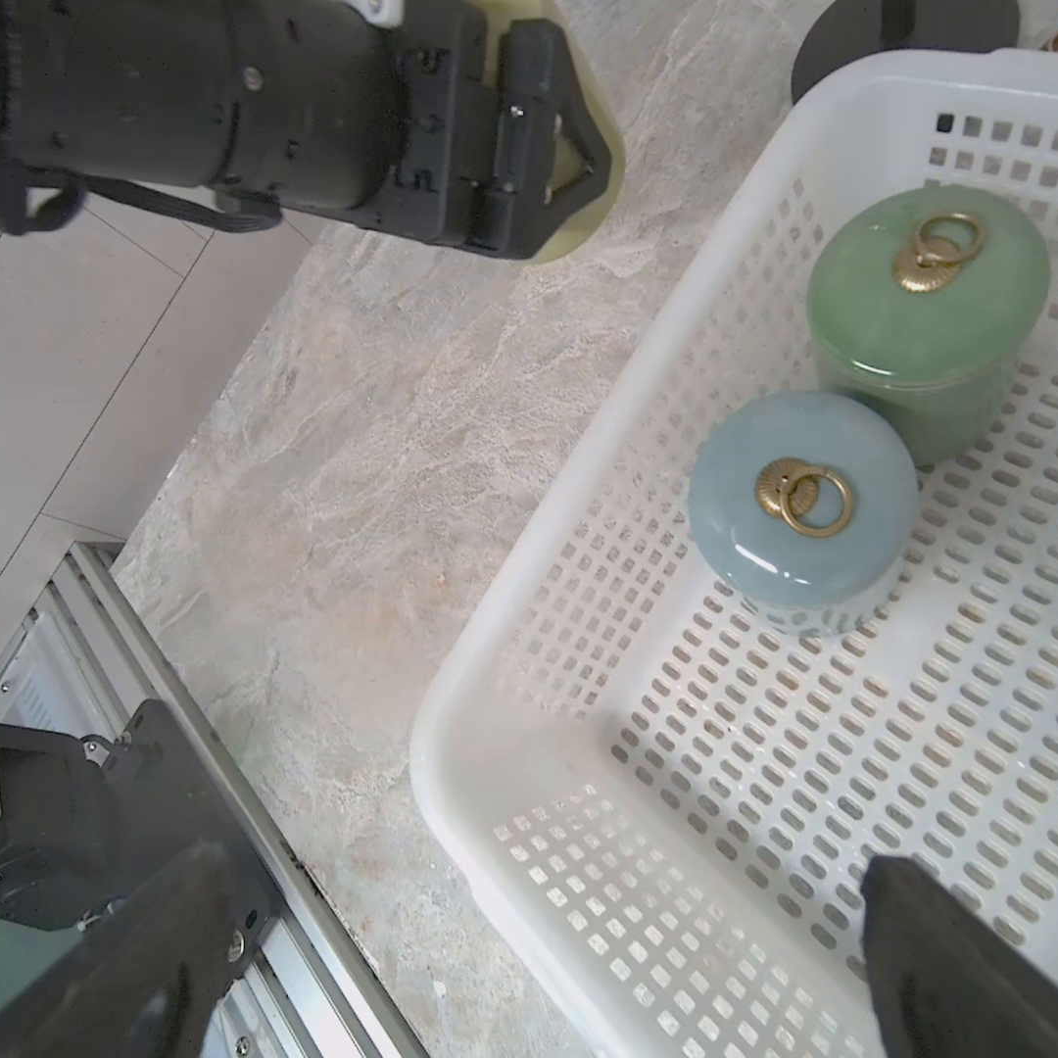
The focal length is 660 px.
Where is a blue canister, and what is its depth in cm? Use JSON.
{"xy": [801, 488], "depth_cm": 24.3}
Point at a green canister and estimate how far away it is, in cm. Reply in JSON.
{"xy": [933, 280], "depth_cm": 24.1}
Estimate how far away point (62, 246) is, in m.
0.544
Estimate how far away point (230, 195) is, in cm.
20.6
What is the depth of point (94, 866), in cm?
37.4
